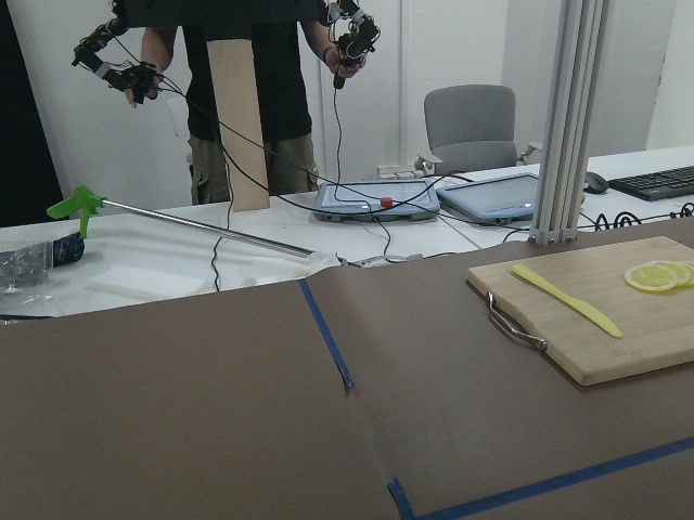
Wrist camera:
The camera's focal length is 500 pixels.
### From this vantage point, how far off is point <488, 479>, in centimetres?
about 39.4 centimetres

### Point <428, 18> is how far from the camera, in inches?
about 99.7 inches

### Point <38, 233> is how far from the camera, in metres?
about 1.169 metres

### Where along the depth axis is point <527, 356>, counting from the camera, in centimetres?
about 53.1 centimetres

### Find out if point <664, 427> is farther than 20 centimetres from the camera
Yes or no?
yes

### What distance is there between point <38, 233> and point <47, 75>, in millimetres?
about 1353 millimetres

